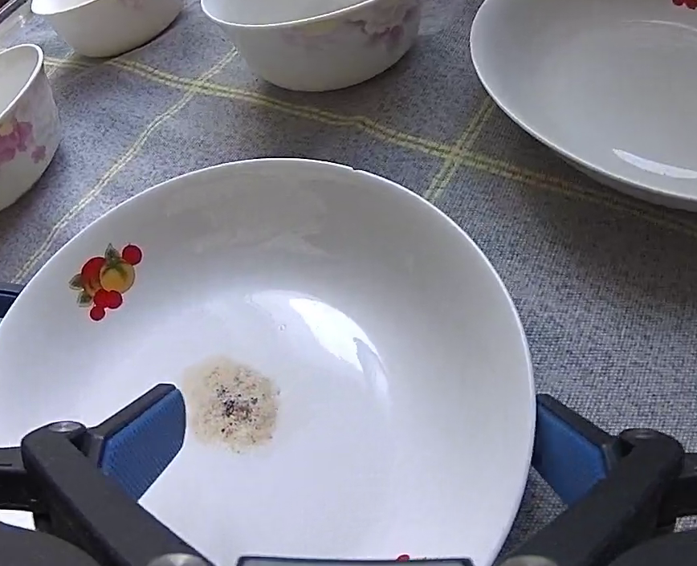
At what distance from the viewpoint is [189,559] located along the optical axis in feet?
0.19

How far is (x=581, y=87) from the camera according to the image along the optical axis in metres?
0.25

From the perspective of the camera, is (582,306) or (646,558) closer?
(646,558)

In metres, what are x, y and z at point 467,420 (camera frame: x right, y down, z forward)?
(0.031, 0.037, 0.153)

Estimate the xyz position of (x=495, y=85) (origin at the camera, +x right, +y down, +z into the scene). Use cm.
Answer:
(5.6, -7.5, 21.4)

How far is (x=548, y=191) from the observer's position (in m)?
0.22

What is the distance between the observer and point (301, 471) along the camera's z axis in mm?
170

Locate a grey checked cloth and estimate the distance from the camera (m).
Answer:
(657, 286), 0.185 m

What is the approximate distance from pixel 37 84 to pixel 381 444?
0.23 meters

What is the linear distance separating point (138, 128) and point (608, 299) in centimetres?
24.2

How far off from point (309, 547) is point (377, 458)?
0.03 m

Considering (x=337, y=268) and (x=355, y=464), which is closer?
(x=355, y=464)

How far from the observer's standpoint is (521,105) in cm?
22.3

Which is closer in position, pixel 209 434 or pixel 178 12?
pixel 209 434

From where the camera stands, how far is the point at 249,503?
0.549 feet

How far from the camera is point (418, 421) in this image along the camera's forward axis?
0.547 ft

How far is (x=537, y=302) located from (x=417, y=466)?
0.231 feet

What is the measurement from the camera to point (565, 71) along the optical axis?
9.97 inches
